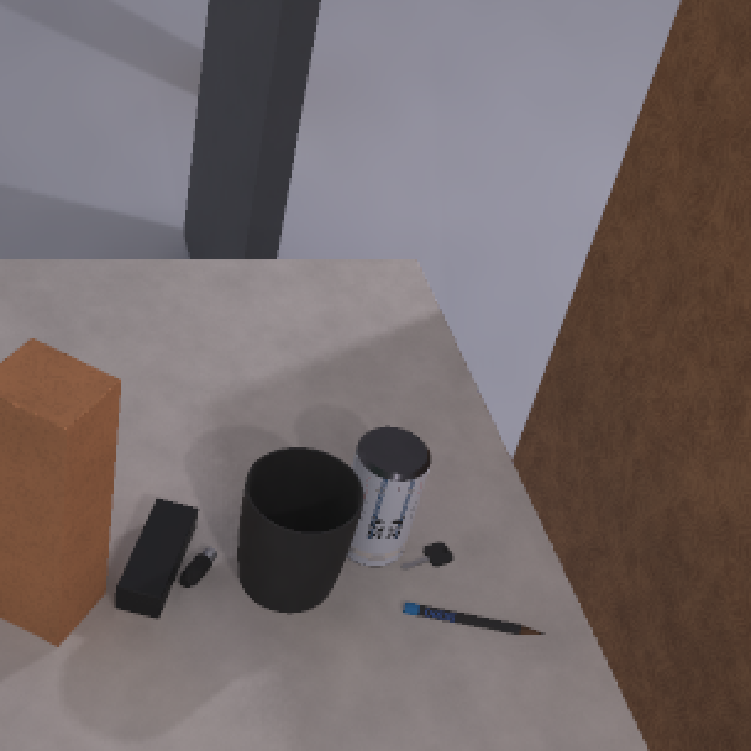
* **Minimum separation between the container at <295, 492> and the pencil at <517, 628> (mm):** 64
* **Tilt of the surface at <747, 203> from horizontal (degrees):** 90
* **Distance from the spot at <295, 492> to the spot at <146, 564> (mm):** 142
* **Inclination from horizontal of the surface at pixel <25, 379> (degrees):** 0
